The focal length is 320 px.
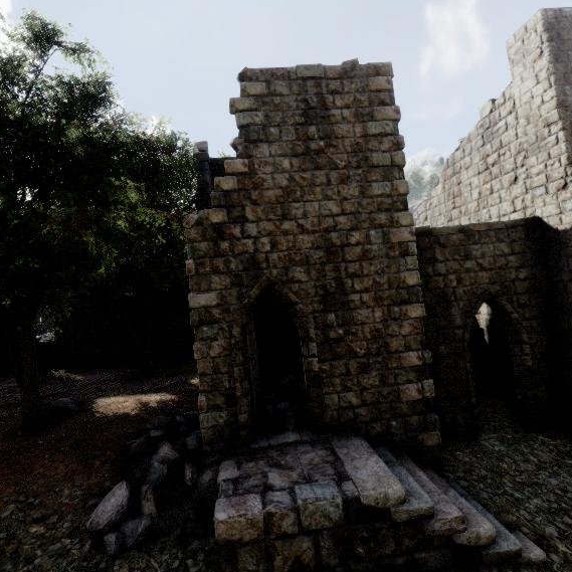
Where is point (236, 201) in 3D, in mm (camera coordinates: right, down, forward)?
(-1286, -2196, 8149)

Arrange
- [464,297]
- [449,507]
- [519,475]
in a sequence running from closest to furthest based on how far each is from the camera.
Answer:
[449,507] → [519,475] → [464,297]

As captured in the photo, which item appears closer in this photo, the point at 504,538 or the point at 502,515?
the point at 504,538

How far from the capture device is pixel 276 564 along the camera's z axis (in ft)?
19.1

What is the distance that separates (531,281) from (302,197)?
7895 mm

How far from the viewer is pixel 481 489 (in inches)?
318

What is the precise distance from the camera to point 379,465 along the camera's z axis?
6.87 metres

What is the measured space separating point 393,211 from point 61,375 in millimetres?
18302

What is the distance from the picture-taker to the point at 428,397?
8.72 m

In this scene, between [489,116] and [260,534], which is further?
[489,116]

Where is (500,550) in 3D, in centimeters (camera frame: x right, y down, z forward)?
(392, 484, 632)

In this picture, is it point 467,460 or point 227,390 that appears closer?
point 227,390

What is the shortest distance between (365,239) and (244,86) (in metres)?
5.12

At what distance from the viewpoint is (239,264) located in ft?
26.7

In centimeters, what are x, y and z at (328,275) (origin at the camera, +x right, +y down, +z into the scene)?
(108, -29, 844)

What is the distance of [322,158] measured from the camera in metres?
8.48

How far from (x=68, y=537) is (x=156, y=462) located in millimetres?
1950

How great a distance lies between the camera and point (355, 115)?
863cm

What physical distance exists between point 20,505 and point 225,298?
21.1 feet

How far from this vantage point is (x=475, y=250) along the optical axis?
1026 centimetres

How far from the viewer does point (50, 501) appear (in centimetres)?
729

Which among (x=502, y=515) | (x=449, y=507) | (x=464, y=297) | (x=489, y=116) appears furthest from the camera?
(x=489, y=116)

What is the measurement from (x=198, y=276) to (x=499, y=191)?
11508mm
